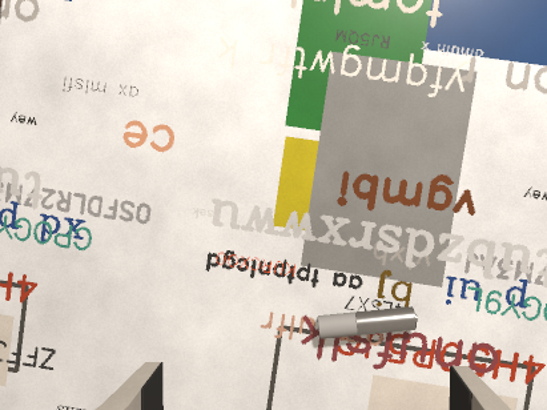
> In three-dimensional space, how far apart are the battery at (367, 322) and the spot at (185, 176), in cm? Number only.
10.8
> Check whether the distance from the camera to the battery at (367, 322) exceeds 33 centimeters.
no
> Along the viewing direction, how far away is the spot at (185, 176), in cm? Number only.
24.5
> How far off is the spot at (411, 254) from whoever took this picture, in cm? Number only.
23.6
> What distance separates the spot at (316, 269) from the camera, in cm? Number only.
24.2
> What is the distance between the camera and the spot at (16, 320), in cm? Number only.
25.9
